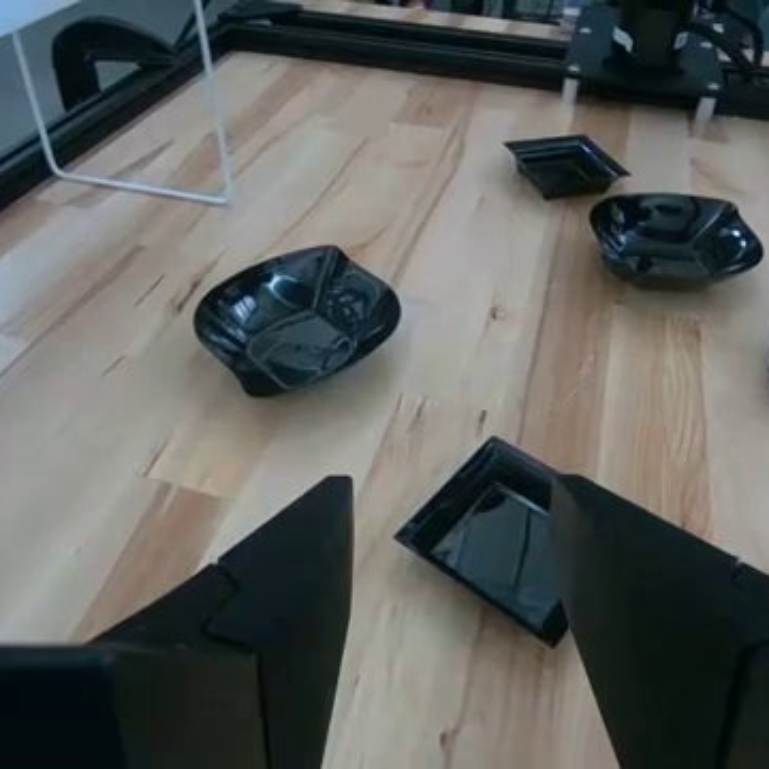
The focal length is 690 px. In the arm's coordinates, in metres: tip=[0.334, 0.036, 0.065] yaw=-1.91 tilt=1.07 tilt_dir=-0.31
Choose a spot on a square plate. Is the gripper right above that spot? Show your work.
Square plate: at (496, 526)
Spot straight below the gripper: (449, 736)
Gap right in the picture: about 0.021 m
Gap up in the picture: about 0.070 m
Picture right, in the arm's axes = (cos(yaw), sin(yaw)) = (cos(-1.91), sin(-1.91)) = (-0.333, -0.943)
Picture up, in the arm's axes = (-sin(yaw), cos(yaw)) = (0.943, -0.333)
Move = gap right * picture right + gap up * picture up = 0.021 * (-0.333, -0.943) + 0.070 * (0.943, -0.333) = (0.059, -0.043) m
Goal = tip + move = (0.334, 0.036) + (0.059, -0.043) = (0.393, -0.007) m
Length of the move = sqrt(0.059^2 + (-0.043)^2) = 0.073 m
Lined up (within 0.02 m)? 0.073 >= 0.02, so no
